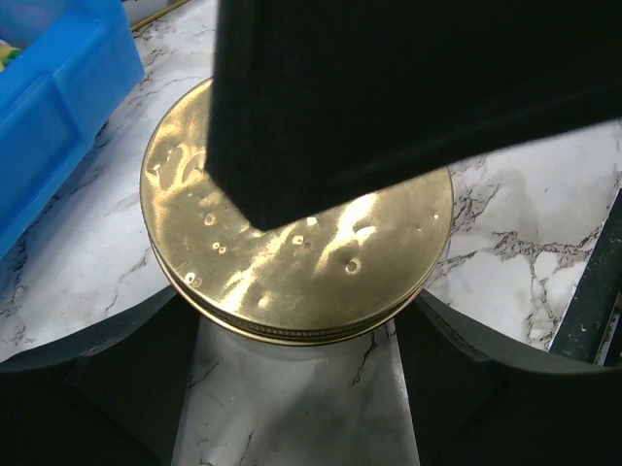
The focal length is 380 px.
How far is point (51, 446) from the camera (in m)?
0.065
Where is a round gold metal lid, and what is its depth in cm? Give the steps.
Pixel: (321, 279)
Edges: (141, 175), (424, 281)
Apparent size = sqrt((424 - 141)**2 + (281 - 175)**2) = 302 px
Real size ~ 7.5 cm
Depth = focal length * real size / apparent size = 380 * 7.5 / 302 = 9.4 cm
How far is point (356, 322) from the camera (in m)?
0.087
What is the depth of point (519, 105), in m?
0.033
